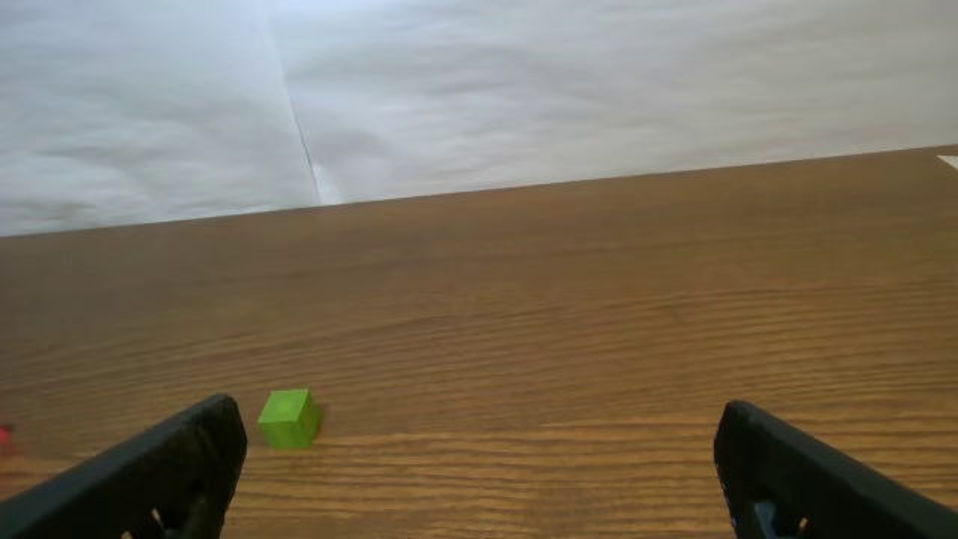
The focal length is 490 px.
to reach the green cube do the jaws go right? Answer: no
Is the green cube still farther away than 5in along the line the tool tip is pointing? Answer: yes
